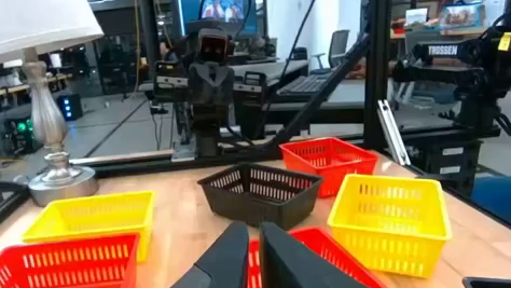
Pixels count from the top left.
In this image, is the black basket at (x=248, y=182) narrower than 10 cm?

no

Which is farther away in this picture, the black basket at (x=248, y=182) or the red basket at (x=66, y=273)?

black basket

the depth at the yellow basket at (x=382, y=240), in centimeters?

34.7

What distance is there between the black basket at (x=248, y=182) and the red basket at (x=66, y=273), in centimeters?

31.3

